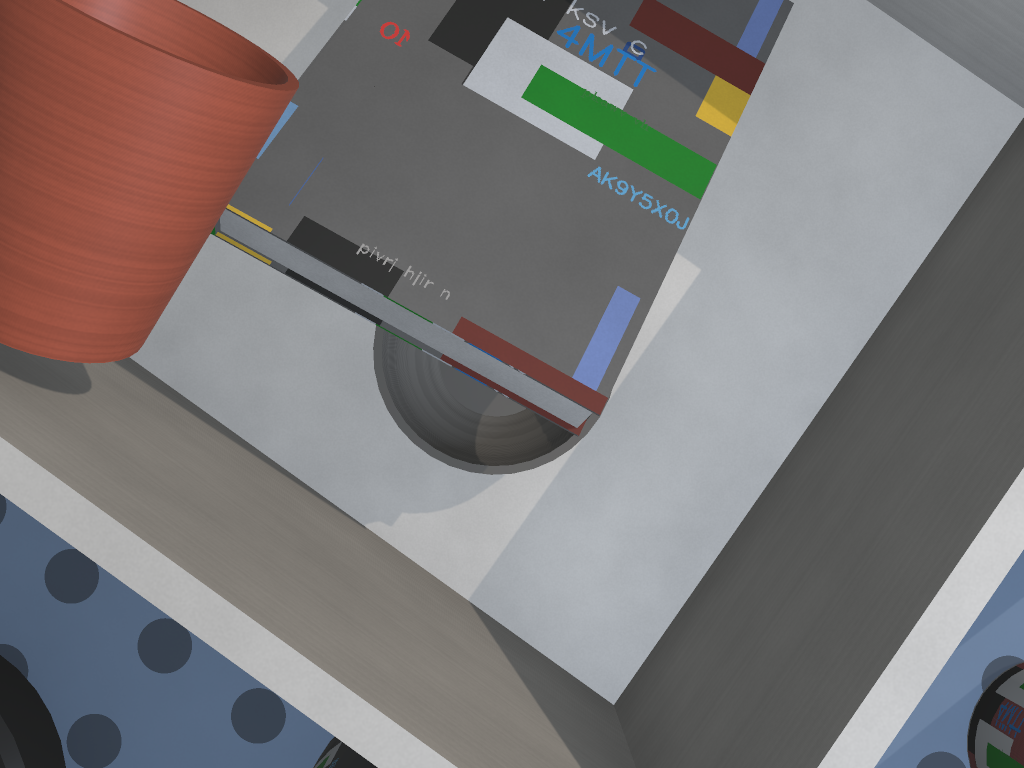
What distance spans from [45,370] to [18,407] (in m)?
0.049

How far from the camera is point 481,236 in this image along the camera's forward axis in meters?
0.286

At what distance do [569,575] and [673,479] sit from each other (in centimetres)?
5.4

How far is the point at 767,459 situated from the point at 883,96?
0.489 feet

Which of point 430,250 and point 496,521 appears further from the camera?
point 496,521

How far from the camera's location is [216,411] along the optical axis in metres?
0.370

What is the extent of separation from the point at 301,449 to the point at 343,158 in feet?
0.424

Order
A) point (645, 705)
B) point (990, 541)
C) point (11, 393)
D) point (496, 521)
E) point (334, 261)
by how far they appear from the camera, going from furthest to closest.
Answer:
point (496, 521) → point (645, 705) → point (334, 261) → point (11, 393) → point (990, 541)

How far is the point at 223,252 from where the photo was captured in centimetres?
37.3

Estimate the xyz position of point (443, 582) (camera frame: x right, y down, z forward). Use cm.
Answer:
(-2.6, 7.6, 36.7)

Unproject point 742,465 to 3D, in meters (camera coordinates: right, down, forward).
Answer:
(0.089, 0.031, 0.369)

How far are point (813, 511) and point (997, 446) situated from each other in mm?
89

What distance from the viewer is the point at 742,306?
37.2 centimetres

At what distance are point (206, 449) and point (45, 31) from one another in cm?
14.9

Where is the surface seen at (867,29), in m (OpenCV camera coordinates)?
(0.139, -0.139, 0.376)

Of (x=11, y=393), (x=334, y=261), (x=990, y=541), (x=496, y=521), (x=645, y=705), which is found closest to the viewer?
(x=990, y=541)

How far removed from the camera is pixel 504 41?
0.314 m

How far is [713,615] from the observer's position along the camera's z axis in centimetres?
32.6

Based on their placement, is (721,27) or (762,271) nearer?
(721,27)

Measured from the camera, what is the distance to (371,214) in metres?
0.280

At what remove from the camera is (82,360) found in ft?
0.804

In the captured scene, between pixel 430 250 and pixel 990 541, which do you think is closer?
pixel 990 541

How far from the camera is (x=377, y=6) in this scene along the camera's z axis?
0.307m
